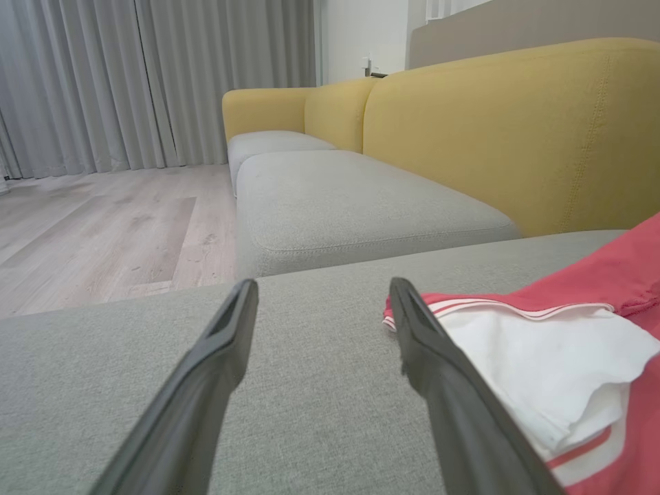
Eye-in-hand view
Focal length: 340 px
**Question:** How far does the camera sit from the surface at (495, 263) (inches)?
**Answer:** approx. 15.6 inches

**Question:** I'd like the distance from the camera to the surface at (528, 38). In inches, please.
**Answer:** approx. 41.4 inches

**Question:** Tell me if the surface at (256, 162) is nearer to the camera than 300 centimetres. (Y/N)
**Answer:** Y

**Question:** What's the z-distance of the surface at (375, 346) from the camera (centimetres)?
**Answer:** approx. 25.3 centimetres

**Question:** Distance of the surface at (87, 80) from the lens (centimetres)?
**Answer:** approx. 289.2 centimetres

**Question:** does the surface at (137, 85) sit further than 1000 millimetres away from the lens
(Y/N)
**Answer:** Y

